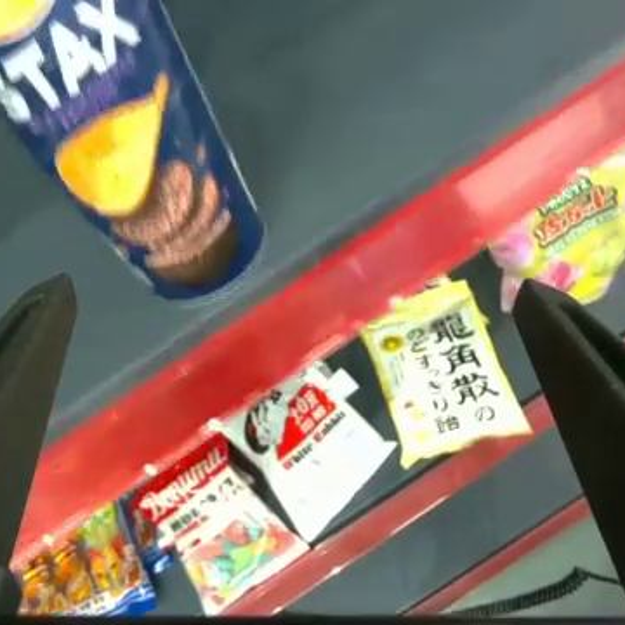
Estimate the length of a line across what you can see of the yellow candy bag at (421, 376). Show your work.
Real size ≈ 12.5 cm
Edge pixels: (382, 389), (494, 354)
Size in pixels = √((494 − 382)² + (389 − 354)²) = 117 px
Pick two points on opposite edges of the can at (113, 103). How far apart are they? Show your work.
Real size ≈ 6.4 cm
Edge pixels: (41, 165), (180, 47)
Size in pixels = √((180 − 41)² + (165 − 47)²) = 182 px
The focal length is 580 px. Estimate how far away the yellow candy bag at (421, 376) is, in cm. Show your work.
Depth = focal length × real size / size in pixels = 580 × 12.5 / 117 = 62.0 cm
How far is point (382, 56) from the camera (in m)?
0.31
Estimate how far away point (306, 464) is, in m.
0.62
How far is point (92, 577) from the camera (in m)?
0.63
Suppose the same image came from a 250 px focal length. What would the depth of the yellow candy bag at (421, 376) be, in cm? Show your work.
Depth = focal length × real size / size in pixels = 250 × 12.5 / 117 = 26.7 cm
